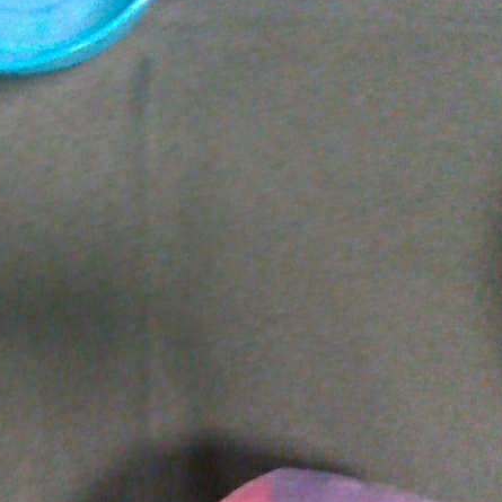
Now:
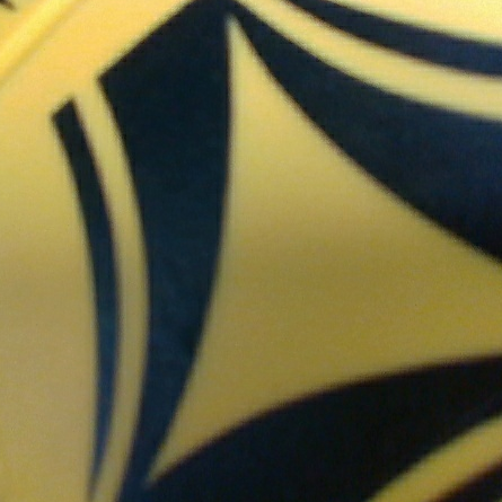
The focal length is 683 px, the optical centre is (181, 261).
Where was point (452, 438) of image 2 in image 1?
out of view
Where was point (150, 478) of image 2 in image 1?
out of view
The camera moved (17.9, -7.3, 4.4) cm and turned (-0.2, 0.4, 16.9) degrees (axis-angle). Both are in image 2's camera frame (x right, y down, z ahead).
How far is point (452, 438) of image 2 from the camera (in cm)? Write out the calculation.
In image 1: out of view, so can't triangulate
Depth ~ 4.1 cm
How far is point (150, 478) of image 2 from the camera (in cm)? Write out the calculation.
In image 1: out of view, so can't triangulate
Depth ~ 4.7 cm
